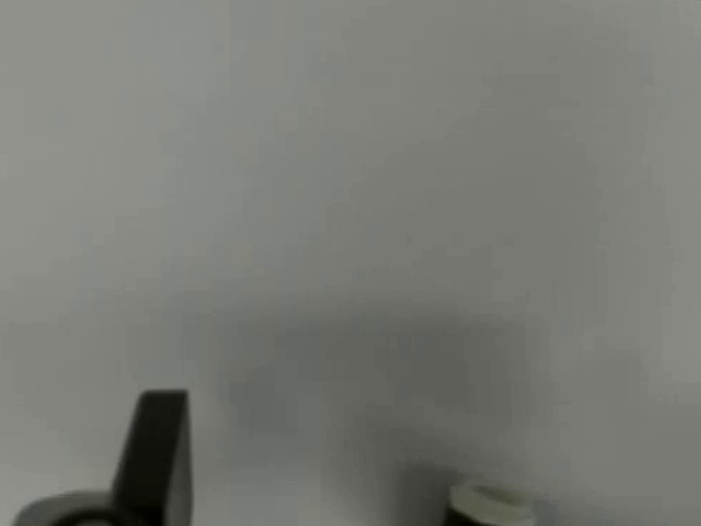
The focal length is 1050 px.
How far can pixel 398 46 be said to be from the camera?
198 mm

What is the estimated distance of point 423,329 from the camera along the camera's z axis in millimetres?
204

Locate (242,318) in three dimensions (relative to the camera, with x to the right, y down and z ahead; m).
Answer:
(-0.021, 0.011, 0.203)

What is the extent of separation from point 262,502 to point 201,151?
0.071 m

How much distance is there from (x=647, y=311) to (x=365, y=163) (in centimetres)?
6.1

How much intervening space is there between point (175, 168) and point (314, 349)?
0.145 ft

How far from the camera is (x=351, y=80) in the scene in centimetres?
19.8

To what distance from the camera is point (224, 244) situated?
0.202 m

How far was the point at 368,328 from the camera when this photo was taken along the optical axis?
20.4 cm

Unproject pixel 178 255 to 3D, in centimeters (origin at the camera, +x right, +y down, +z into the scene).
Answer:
(-3.4, -0.1, 20.2)

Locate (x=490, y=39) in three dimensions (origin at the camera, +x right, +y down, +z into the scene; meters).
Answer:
(0.026, -0.041, 0.198)

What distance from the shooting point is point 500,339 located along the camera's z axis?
0.205 m

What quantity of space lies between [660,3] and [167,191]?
9.8 cm

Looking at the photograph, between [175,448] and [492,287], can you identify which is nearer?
[175,448]

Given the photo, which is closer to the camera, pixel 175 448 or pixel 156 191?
pixel 175 448

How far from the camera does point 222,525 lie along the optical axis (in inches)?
8.21

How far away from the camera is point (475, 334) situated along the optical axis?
0.672 ft

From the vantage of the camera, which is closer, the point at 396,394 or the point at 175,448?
the point at 175,448

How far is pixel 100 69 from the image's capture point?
19.7cm
